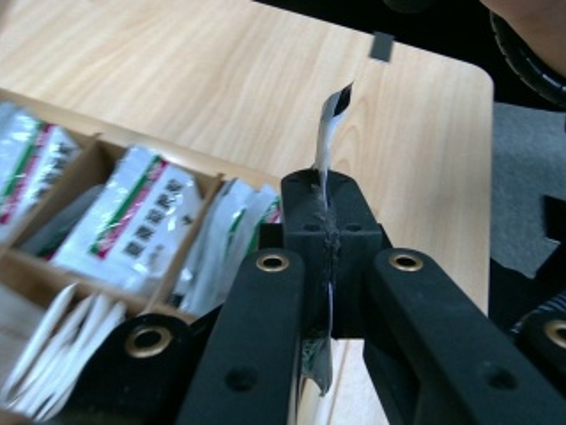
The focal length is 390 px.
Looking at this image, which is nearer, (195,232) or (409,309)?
(409,309)

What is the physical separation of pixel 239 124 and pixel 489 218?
0.682ft

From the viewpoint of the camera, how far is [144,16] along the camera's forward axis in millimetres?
377

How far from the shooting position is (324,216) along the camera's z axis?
9.6 cm

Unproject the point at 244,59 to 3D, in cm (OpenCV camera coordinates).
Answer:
(-3.5, -14.3, 35.8)

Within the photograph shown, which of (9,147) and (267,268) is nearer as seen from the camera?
(267,268)

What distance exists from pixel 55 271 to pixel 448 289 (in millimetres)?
154

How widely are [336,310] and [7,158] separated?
0.181 metres

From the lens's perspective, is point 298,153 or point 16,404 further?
point 298,153

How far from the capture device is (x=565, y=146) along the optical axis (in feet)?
4.234

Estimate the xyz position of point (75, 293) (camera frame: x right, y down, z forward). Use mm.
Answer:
(-90, 35, 167)

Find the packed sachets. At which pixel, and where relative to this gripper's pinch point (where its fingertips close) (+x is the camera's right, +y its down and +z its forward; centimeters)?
(131, 220), offset (-8.1, 0.2, 6.5)

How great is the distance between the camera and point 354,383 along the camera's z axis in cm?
21.7

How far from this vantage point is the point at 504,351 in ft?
0.177

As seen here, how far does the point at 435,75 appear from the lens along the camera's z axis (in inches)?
14.70

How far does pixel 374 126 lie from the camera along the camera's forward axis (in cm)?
32.8

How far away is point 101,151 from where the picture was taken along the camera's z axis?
205 mm

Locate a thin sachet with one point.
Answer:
(329, 133)

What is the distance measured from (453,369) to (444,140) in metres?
0.311

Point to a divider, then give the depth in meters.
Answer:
(92,169), 0.203 meters
